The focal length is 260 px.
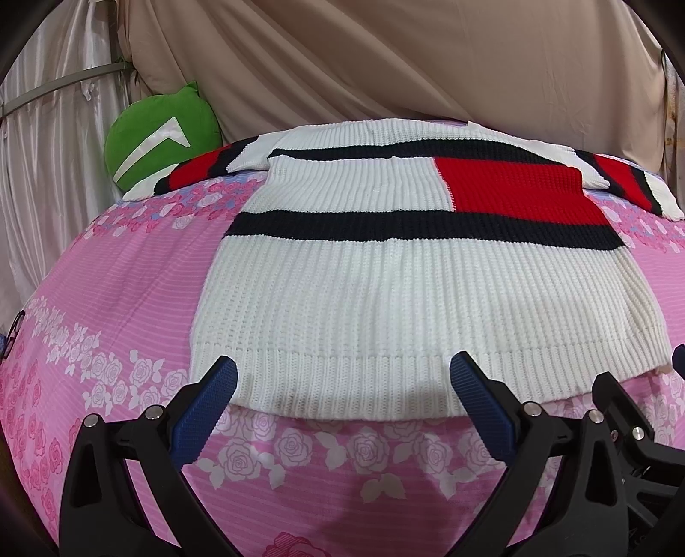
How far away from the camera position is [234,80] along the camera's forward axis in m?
0.458

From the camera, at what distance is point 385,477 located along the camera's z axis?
95 millimetres

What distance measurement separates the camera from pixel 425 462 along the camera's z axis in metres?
0.097

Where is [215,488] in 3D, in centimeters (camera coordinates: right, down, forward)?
(-6.4, 10.6, 9.1)

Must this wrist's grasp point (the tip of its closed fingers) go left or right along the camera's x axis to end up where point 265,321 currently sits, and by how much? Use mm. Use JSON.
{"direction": "left", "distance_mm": 47}

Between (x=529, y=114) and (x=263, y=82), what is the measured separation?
58.1 centimetres

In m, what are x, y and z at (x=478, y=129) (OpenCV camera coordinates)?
(0.252, -0.277, 0.386)

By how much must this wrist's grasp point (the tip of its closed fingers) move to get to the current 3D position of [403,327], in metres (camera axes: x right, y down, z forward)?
(0.035, -0.007, 0.016)

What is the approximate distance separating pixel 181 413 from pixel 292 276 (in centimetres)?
12.6

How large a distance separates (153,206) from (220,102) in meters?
0.345

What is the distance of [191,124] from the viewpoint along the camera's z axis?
1.723 feet

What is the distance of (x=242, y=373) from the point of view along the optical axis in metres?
0.135

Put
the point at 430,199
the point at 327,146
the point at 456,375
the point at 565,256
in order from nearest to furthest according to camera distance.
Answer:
1. the point at 456,375
2. the point at 565,256
3. the point at 430,199
4. the point at 327,146

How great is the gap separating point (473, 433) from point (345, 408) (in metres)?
0.065

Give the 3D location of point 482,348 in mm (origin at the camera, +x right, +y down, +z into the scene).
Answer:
(78, 38, 130)

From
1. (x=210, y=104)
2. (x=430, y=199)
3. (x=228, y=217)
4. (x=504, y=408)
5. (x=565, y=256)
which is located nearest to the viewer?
(x=504, y=408)

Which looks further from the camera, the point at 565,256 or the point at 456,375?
the point at 565,256

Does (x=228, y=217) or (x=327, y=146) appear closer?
(x=228, y=217)

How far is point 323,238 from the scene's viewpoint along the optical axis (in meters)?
0.210

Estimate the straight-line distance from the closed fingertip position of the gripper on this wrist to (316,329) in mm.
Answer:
26

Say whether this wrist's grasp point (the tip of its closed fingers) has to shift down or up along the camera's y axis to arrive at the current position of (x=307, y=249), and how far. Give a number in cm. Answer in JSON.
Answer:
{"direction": "up", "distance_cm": 5.8}

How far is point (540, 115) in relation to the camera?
13.69 inches

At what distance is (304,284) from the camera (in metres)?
0.176

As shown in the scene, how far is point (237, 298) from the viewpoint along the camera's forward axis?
0.565ft

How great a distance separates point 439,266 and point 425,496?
0.144m

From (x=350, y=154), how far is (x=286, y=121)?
1.048ft

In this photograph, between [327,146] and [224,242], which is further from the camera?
[327,146]
